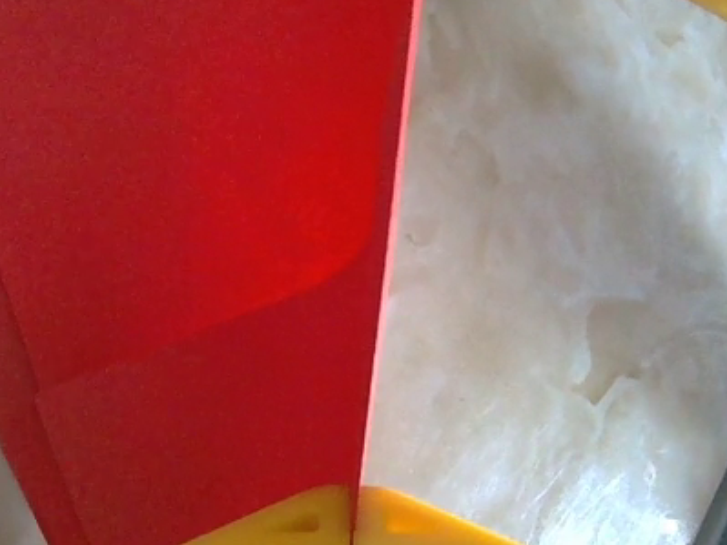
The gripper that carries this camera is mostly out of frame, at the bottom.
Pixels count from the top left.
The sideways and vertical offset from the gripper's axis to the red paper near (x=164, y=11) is 3 cm to the left and 6 cm up.
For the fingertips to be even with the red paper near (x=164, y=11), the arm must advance 6 cm.
